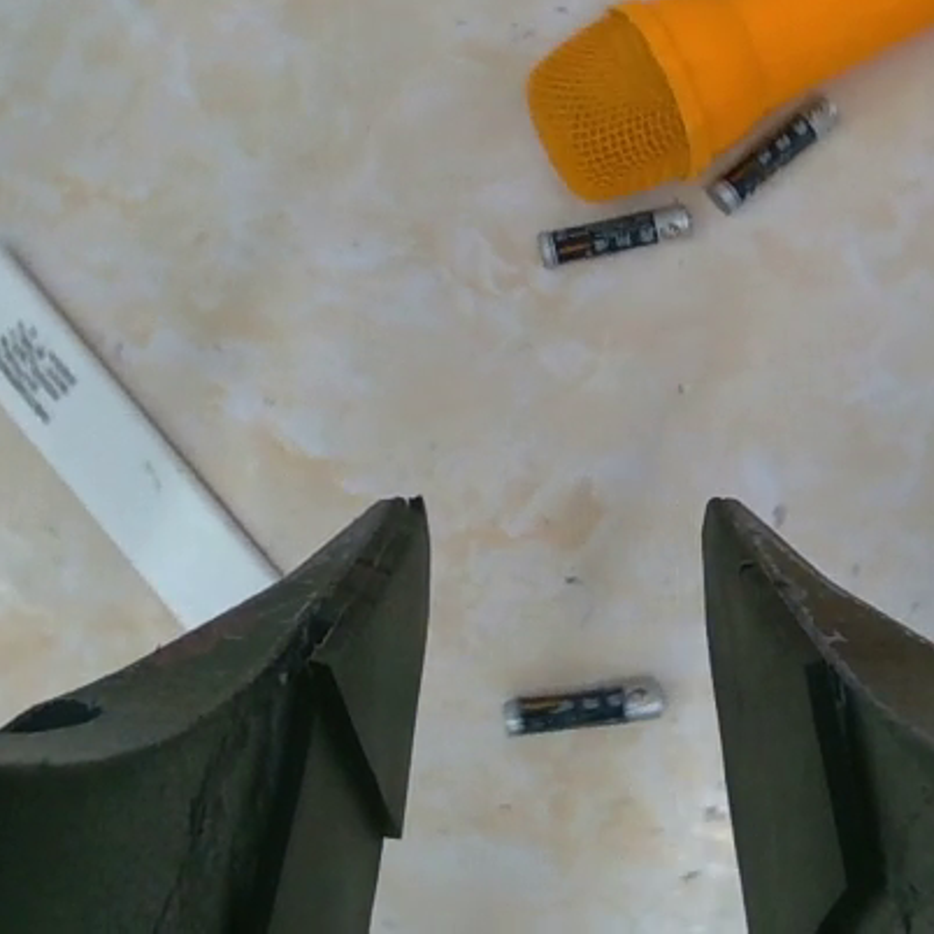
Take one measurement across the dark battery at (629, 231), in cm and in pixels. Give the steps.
Actual span ≈ 4.3 cm
Edge pixels: (540, 251), (690, 219)
Apparent span = sqrt((690 - 540)^2 + (251 - 219)^2) = 153 px
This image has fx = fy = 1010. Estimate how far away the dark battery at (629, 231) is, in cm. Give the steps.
Distance from the camera = focal length * actual span / apparent span = 1010 * 4.3 / 153 = 28.4 cm
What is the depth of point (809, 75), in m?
0.26
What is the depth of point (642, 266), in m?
0.29
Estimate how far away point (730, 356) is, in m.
0.28
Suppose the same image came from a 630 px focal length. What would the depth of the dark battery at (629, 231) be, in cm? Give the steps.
Distance from the camera = focal length * actual span / apparent span = 630 * 4.3 / 153 = 17.7 cm
